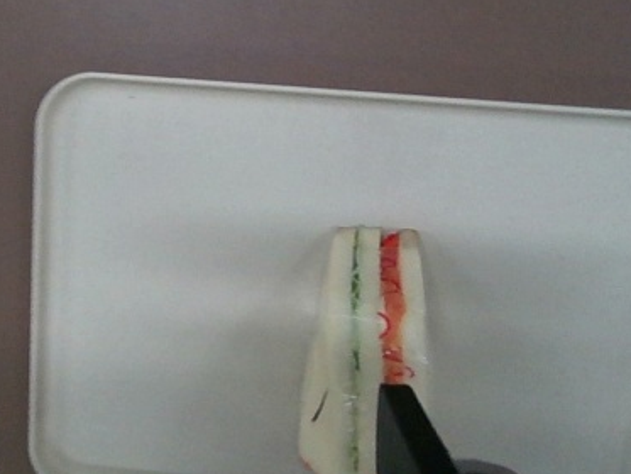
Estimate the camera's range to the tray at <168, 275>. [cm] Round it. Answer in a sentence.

The depth at the tray at <168, 275> is 39 centimeters.

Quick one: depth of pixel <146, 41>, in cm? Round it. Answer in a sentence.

Pixel <146, 41> sits 36 centimeters from the camera.

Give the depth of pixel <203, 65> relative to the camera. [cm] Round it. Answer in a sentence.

The distance between the lens and pixel <203, 65> is 36 centimeters.

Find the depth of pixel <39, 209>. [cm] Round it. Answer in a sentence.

Along the camera's viewing axis, pixel <39, 209> is 38 centimeters out.

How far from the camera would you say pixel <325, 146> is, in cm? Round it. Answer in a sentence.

Pixel <325, 146> appears at a camera distance of 38 centimeters.

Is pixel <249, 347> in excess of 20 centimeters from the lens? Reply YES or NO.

YES

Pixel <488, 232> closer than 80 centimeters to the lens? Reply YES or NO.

YES

